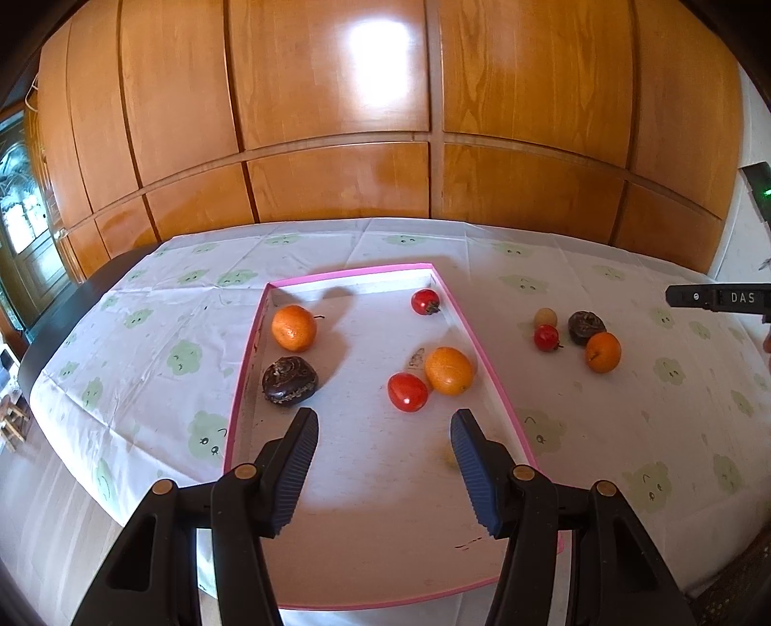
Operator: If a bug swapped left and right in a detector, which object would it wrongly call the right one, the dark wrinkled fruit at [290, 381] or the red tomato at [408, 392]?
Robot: the dark wrinkled fruit
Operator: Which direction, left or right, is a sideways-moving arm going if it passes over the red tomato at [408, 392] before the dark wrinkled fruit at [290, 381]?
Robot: left
